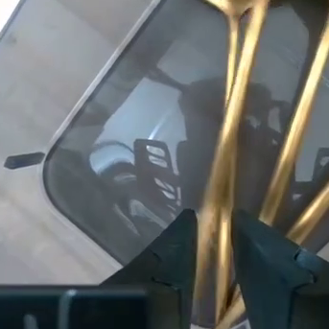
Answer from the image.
Work out how far the gold utensil at (x=221, y=175) is from the camera's viewpoint. I need it in centimetres. No need to be exact. Tell me briefly.
13 cm from the camera.
Which is nearer to the camera, would you say: the point at (x=217, y=299) or the point at (x=286, y=15)? Tell me briefly.
The point at (x=286, y=15) is closer.
I'm trying to figure out if the point at (x=154, y=75) or the point at (x=29, y=227) is closer to the camera. Which? Tell me briefly.
Pretty sure it's the point at (x=154, y=75).
Estimate how far from the lens the point at (x=304, y=69) is. I need it in centimetres. No need to be exact. Tell me briefly.
11 cm from the camera.
For this image, determine the depth of the point at (x=161, y=128). I need it in centimetres. No need to be exact. Tell me briefly.
It's about 13 cm away.
What depth would a depth sensor at the camera report for the point at (x=313, y=214) in centimetres? No need to be exact. Tell me briefly.
12 cm, roughly.
